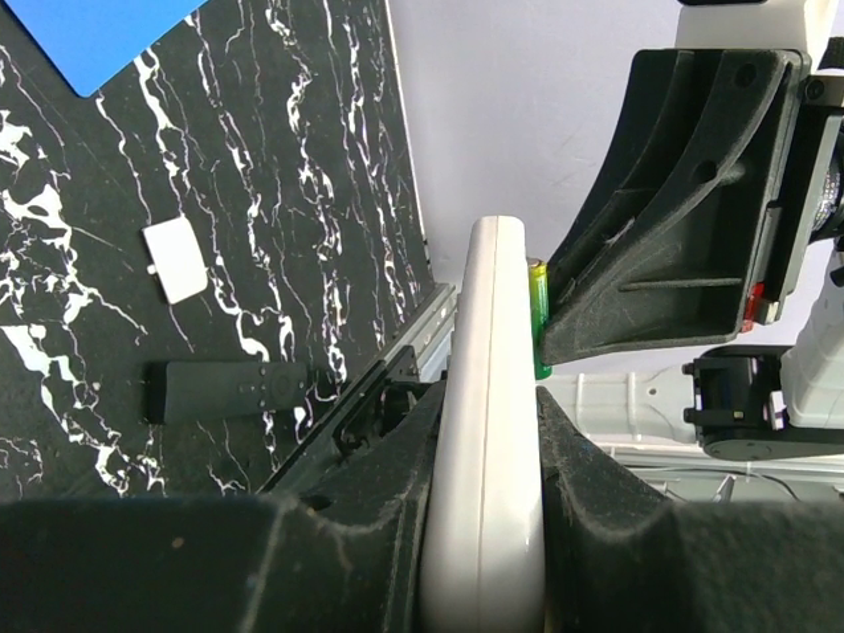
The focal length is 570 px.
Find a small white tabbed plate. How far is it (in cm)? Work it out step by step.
Position in the image: (172, 241)
Edges: (164, 223), (188, 297)
Size in the image = √((188 - 164)² + (297 - 223)²) = 78 px
Physical size ≈ 4.9 cm
Distance from the camera = focal length × physical size / size in the image = 570 × 4.9 / 78 = 35.8 cm
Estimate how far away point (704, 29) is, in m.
0.209
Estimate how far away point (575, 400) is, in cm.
55.7
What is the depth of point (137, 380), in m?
0.334
